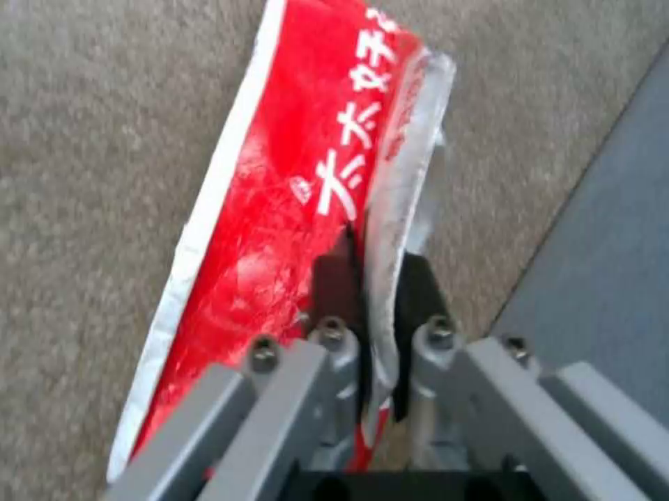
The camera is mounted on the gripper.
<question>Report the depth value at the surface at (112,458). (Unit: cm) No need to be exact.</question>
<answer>11 centimetres</answer>
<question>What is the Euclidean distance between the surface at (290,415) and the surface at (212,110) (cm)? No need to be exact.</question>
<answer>11 centimetres</answer>
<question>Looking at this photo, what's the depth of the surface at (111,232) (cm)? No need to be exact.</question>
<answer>12 centimetres</answer>
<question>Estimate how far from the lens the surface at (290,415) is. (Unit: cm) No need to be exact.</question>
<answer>7 centimetres</answer>
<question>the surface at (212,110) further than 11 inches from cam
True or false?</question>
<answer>False</answer>
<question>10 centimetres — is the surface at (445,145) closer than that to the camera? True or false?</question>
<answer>False</answer>
